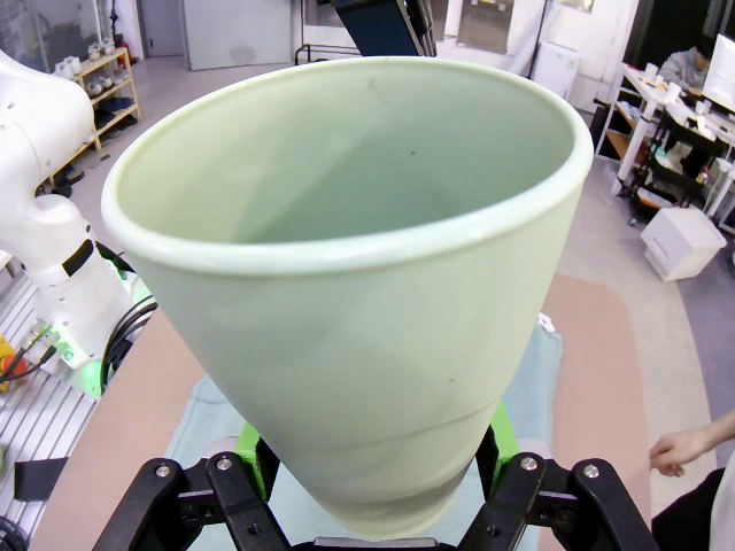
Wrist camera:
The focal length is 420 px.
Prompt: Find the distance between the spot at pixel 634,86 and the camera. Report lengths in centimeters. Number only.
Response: 205.0

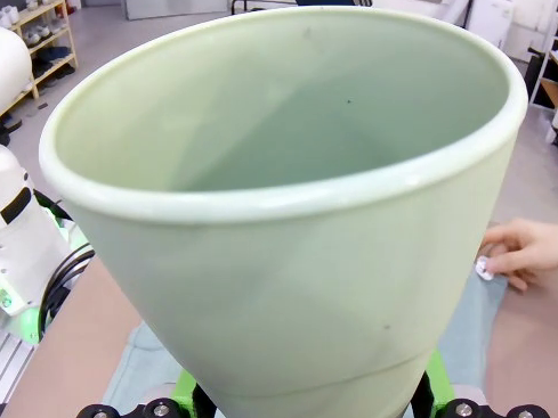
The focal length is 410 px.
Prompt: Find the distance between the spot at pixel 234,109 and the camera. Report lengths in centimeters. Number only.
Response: 11.2

